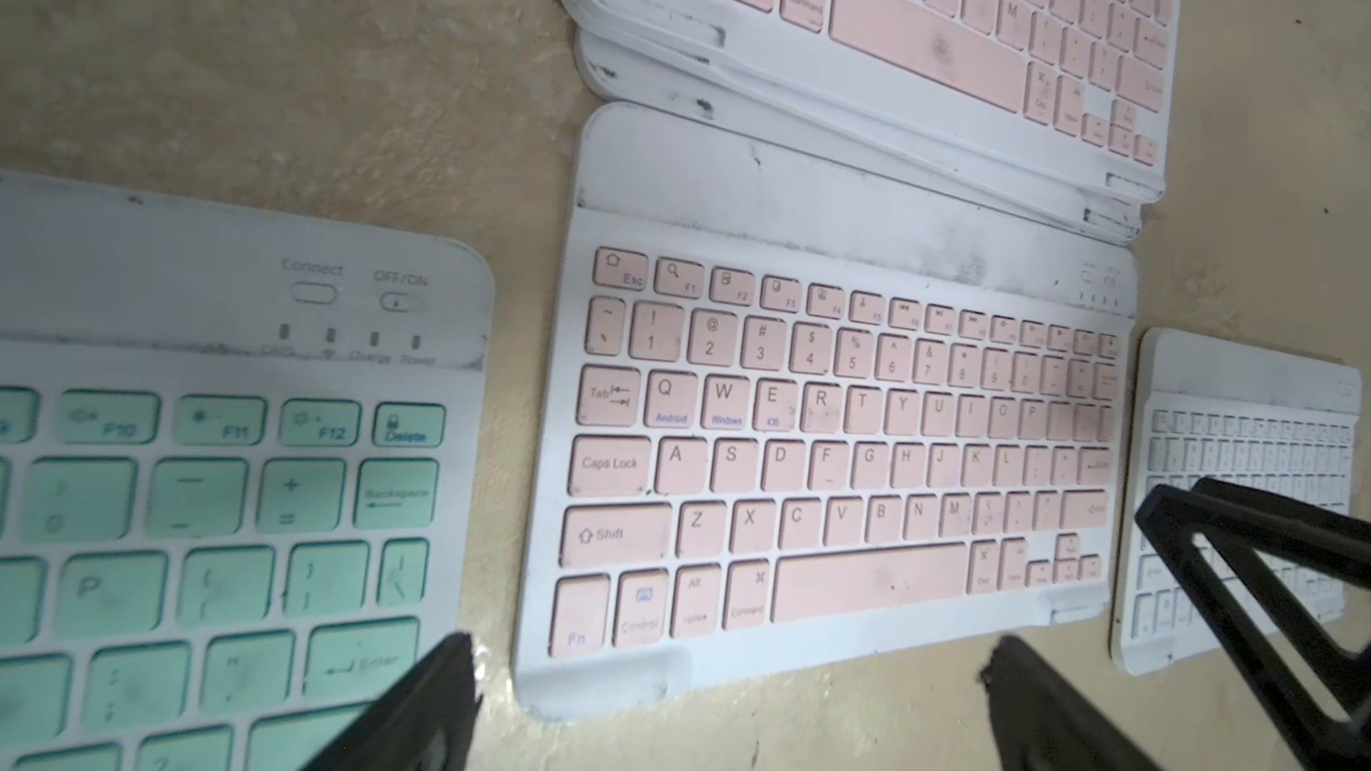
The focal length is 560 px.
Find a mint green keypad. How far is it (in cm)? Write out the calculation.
Position in the image: (396, 488)
Endpoints: (395, 460), (395, 527)
Span in the image = 527 - 460 = 67 px
Physical span: about 1.4 cm
Depth = focal length * physical span / span in the image = 560 * 1.4 / 67 = 11.7 cm
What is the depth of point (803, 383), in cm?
17.1
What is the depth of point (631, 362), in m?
0.147
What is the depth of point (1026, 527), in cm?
22.0
